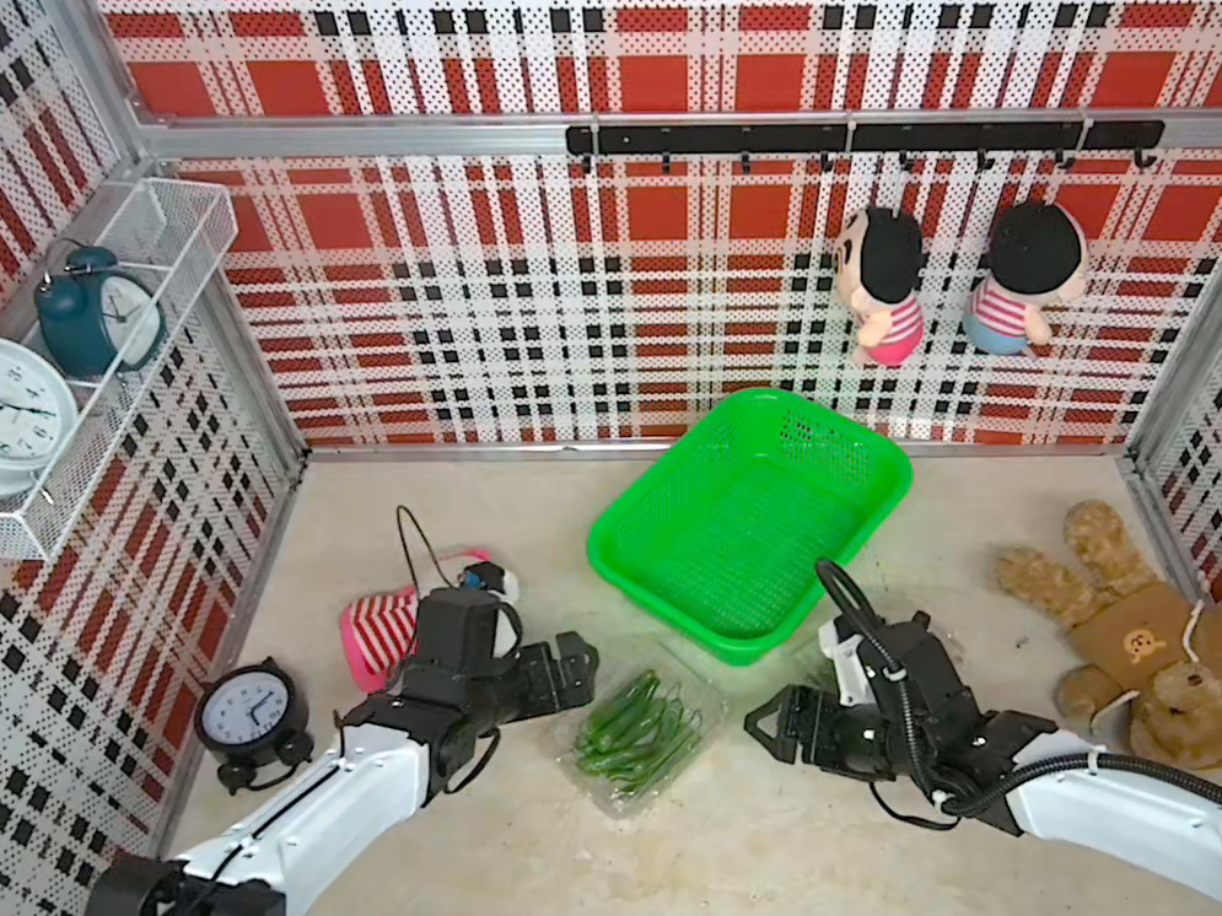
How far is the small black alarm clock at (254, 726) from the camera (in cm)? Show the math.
Physical size ~ 11.3 cm
Edge pixels: (200, 743), (307, 709)
Size in pixels = sqrt((307 - 200)**2 + (743 - 709)**2) = 112 px
Focal length ~ 900 px
Distance from the camera = focal length * physical size / size in pixels = 900 * 11.3 / 112 = 90.8 cm
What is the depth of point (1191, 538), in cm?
118.9
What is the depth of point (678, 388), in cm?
124.0
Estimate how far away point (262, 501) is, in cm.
122.1
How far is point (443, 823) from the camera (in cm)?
90.5
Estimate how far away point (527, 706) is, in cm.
80.6
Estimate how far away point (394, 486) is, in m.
1.240
